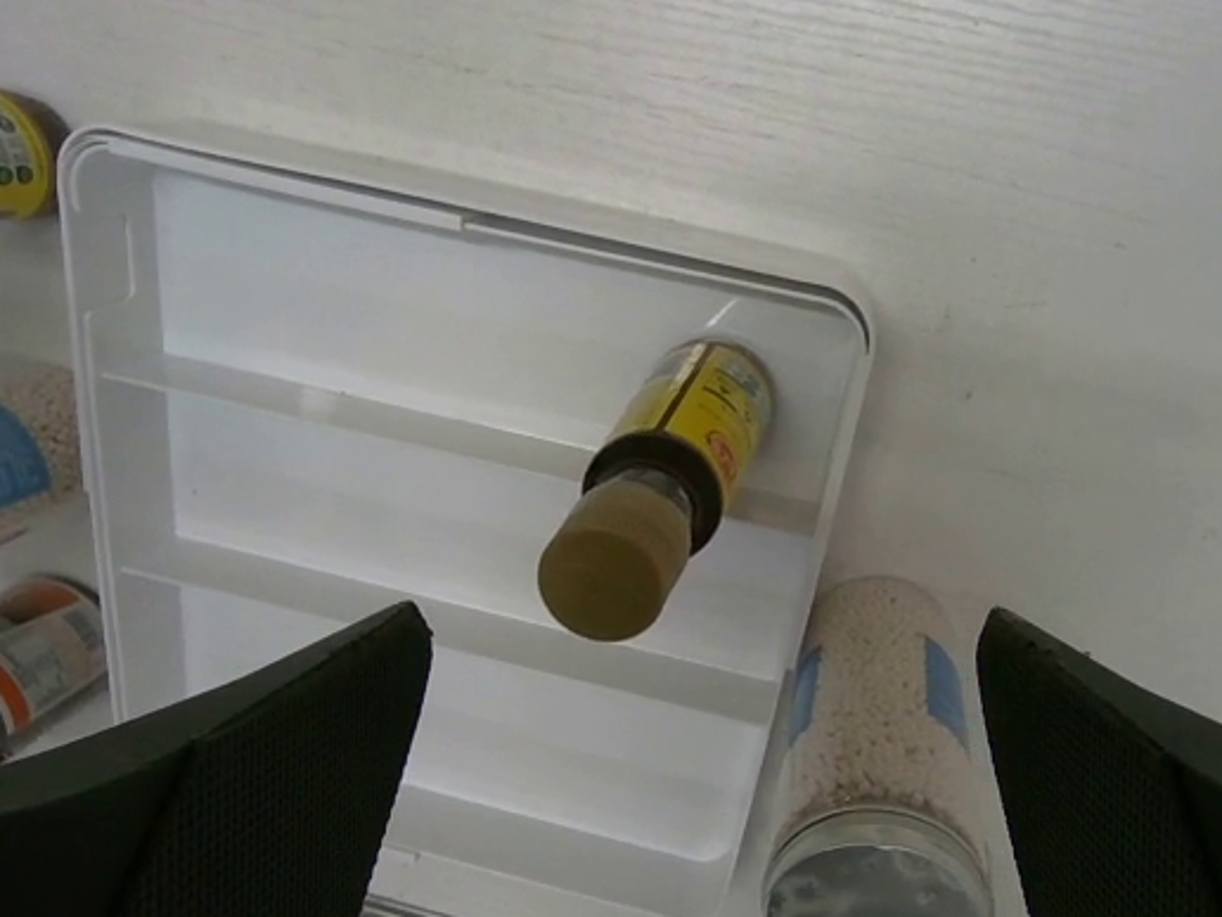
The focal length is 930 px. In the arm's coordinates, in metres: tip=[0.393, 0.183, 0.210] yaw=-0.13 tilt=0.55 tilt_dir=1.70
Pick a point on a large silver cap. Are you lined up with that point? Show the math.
Large silver cap: at (877, 899)
Where the gripper would land: (807, 383)
Error right in the image ≈ 0.034 m
Error up in the image ≈ -0.097 m
Image right, in the arm's axes = (cos(yaw), sin(yaw)) = (cos(-0.13), sin(-0.13)) = (0.992, -0.130)
Image up, in the arm's axes = (-sin(yaw), cos(yaw)) = (0.130, 0.992)
Move = error right × image right + error up × image up = 0.034 × (0.992, -0.130) + (-0.097) × (0.130, 0.992) = (0.021, -0.101) m
New position = tip + move = (0.393, 0.183) + (0.021, -0.101) = (0.414, 0.082) m
Length of the move = √(0.021² + (-0.101)²) = 0.103 m
Lined up (within 0.02 m)? 0.103 ≥ 0.02, so no
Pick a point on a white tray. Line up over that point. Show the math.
White tray: at (356, 368)
Where the gripper would land: (807, 383)
Error right in the image ≈ -0.169 m
Error up in the image ≈ -0.001 m
Image right, in the arm's axes = (cos(yaw), sin(yaw)) = (cos(-0.13), sin(-0.13)) = (0.992, -0.130)
Image up, in the arm's axes = (-sin(yaw), cos(yaw)) = (0.130, 0.992)
Move = error right × image right + error up × image up = -0.169 × (0.992, -0.130) + (-0.001) × (0.130, 0.992) = (-0.168, 0.021) m
New position = tip + move = (0.393, 0.183) + (-0.168, 0.021) = (0.225, 0.204) m
Length of the move = √((-0.168)² + 0.021²) = 0.169 m
Lined up already (within 0.02 m)? 0.169 ≥ 0.02, so no
